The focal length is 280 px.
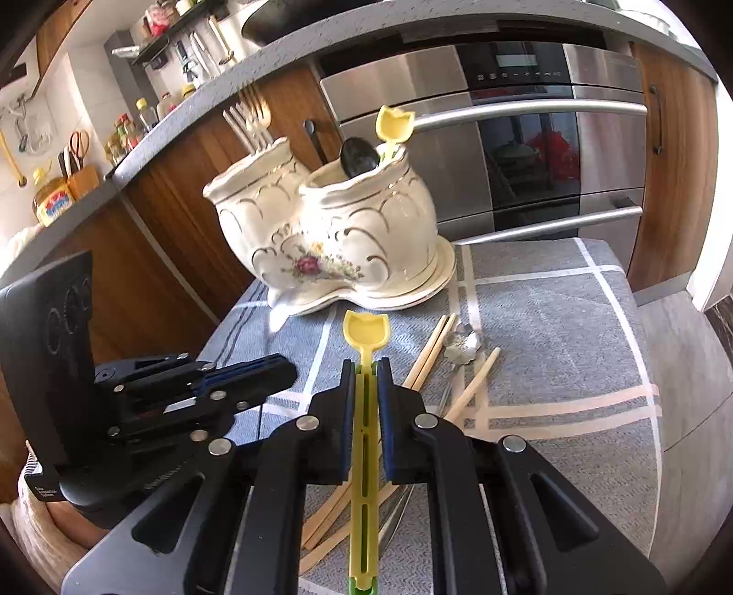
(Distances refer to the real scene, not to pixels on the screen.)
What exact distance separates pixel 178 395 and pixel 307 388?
0.101 metres

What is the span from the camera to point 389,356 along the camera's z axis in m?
0.205

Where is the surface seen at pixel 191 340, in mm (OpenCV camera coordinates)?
(-408, 96, 578)

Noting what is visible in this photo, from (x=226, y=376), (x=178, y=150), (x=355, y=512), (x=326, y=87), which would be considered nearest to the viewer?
(x=355, y=512)

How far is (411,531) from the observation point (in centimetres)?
11.1

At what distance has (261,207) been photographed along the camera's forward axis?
0.185m

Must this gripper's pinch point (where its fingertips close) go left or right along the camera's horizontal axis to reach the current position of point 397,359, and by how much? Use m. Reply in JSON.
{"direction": "right", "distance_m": 0.024}

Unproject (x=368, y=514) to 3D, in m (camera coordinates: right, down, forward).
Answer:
(0.002, 0.076, 0.079)

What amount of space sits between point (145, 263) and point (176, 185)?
0.642 ft

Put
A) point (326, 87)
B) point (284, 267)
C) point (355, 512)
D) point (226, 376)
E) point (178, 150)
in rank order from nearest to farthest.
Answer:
point (355, 512) → point (226, 376) → point (284, 267) → point (326, 87) → point (178, 150)

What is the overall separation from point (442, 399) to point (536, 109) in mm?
389

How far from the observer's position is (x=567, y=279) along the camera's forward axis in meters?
0.185

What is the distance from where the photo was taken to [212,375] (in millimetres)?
138

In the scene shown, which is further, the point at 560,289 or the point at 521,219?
the point at 521,219

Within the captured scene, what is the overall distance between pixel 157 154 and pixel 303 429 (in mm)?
559

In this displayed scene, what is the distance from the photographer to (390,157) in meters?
0.173

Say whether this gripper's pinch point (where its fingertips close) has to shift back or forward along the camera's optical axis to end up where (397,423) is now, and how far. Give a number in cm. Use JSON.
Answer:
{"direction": "back", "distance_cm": 5.0}

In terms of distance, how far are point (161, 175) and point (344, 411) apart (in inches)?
22.03

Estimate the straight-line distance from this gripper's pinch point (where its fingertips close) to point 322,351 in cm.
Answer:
11.0

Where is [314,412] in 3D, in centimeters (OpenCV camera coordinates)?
(-1.6, 3.7, 8.7)

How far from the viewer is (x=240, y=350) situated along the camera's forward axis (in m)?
0.273

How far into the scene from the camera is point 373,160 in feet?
0.653

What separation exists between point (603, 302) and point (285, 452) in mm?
225

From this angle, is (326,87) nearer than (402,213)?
No

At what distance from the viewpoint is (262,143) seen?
0.175 metres

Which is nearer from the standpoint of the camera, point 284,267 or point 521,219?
point 284,267

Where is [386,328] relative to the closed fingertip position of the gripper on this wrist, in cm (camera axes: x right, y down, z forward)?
(1.1, -2.2, 1.8)
